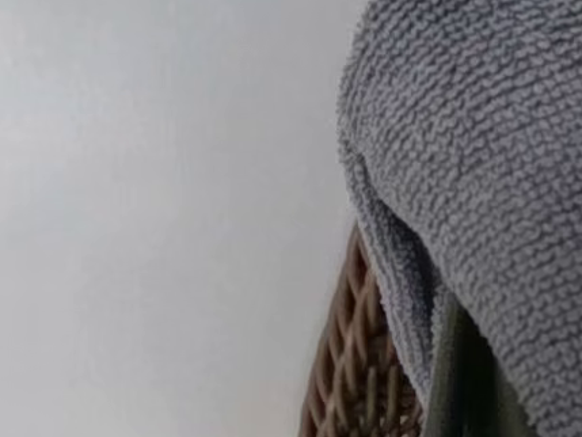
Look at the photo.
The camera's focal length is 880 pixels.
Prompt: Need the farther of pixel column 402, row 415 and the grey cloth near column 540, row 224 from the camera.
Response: pixel column 402, row 415

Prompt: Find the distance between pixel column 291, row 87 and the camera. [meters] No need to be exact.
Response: 0.20 meters

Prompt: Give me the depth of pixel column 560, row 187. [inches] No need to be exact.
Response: 3 inches

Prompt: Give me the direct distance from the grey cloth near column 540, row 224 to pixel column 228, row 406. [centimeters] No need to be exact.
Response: 16 centimeters

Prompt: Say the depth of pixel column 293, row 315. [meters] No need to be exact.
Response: 0.23 meters

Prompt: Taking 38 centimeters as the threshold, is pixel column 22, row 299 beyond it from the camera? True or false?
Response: false

